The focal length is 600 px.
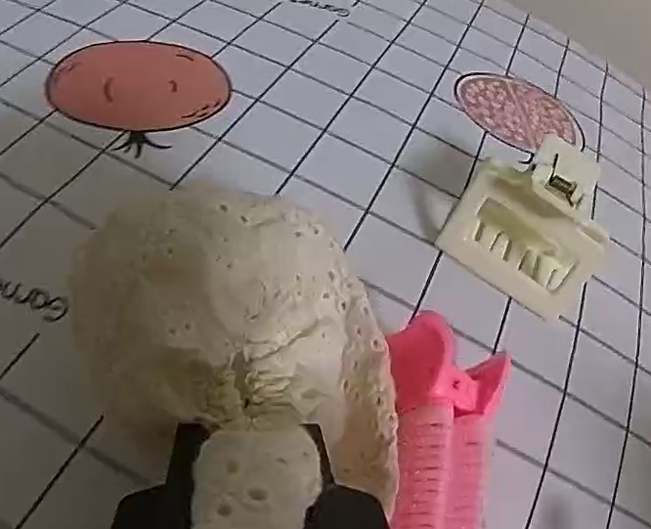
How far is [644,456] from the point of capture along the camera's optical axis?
181mm

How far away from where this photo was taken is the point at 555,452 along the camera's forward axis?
0.173 meters

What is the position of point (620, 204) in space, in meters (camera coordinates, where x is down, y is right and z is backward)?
(-0.029, 0.140, -0.260)

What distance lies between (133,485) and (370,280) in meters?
0.097

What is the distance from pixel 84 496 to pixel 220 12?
22.3 centimetres

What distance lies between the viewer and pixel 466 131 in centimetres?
25.6

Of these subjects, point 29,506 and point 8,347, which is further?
point 8,347

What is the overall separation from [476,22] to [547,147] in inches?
6.84

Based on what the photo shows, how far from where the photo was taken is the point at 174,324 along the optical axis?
109 millimetres

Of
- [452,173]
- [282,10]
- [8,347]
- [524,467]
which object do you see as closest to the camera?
[8,347]

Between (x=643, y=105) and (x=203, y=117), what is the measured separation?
275 millimetres

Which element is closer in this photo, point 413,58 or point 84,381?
point 84,381

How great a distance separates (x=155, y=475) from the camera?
136 millimetres

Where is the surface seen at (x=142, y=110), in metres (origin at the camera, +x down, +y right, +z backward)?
(-0.058, -0.067, -0.212)

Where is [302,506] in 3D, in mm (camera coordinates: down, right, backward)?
(38, -3, -88)

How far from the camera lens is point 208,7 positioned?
10.48 inches

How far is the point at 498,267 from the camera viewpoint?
0.203 m

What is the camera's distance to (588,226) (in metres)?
0.183

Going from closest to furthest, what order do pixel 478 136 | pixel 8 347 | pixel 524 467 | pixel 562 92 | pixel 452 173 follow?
pixel 8 347
pixel 524 467
pixel 452 173
pixel 478 136
pixel 562 92

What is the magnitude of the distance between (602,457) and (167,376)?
0.146 m

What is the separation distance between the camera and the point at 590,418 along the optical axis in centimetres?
18.4

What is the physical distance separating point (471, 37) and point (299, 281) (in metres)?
0.244

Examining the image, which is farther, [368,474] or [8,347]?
[8,347]
